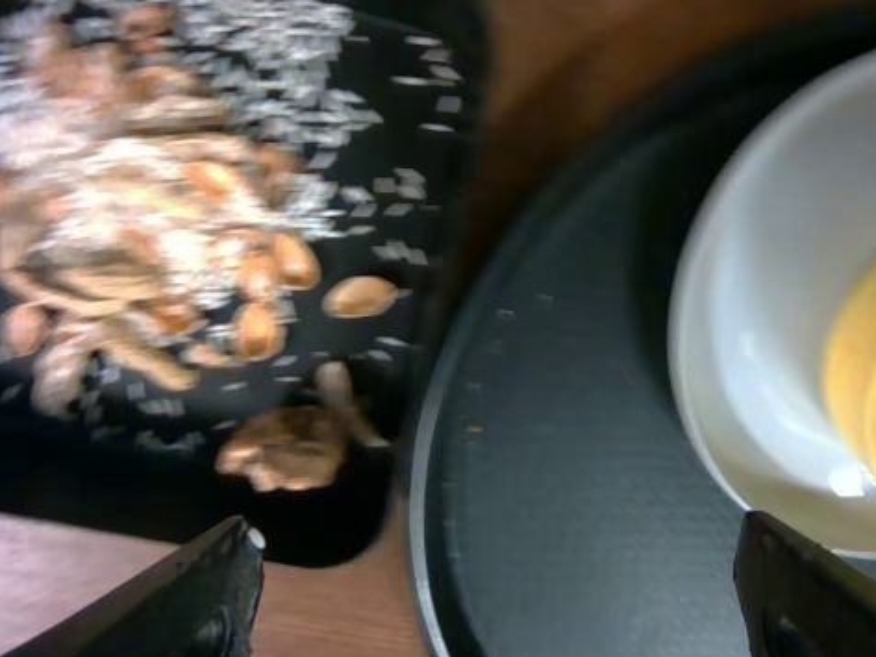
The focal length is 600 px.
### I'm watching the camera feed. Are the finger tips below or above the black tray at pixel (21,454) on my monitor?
In the photo, the finger tips are below the black tray at pixel (21,454).

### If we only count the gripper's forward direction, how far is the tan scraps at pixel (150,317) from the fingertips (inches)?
Roughly 4 inches.

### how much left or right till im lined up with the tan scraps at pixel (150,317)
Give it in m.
Probably 0.12 meters left.

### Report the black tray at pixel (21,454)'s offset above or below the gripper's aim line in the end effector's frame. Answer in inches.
It's 2 inches down.

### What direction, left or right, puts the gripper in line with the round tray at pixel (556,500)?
Right, I think.

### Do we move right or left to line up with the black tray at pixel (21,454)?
The answer is left.

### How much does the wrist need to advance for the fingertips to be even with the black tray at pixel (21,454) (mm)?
Still 93 millimeters.

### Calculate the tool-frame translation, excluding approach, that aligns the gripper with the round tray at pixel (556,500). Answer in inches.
Shift 1 inch right and 4 inches down.

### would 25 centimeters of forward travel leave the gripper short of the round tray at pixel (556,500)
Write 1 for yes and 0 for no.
0

